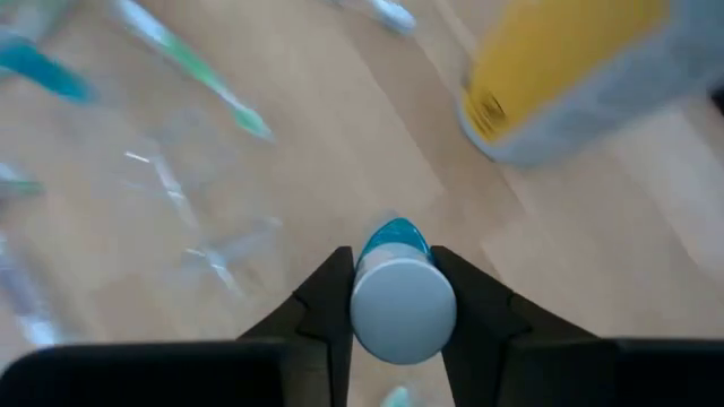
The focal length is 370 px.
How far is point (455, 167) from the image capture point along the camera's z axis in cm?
30.3

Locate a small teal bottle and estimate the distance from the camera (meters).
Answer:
(396, 287), 0.076 meters

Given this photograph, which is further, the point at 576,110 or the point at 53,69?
the point at 53,69

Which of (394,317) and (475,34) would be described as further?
(475,34)

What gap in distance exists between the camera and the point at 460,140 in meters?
0.306

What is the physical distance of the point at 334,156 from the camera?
0.300 meters

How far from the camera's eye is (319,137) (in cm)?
30.2

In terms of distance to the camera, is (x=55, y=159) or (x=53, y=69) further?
(x=55, y=159)

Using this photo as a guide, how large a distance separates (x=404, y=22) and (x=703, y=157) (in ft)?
0.914

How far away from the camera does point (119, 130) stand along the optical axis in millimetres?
298

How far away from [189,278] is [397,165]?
186mm

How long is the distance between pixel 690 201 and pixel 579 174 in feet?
0.314

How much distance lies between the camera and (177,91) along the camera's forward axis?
0.304m

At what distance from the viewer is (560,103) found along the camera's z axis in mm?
198

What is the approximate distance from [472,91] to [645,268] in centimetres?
20.4

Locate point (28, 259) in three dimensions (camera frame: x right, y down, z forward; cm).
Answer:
(-25.6, 4.5, 28.1)

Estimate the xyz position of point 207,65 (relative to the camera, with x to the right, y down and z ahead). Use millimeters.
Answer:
(-128, -114, 307)

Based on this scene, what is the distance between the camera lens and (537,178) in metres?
0.304
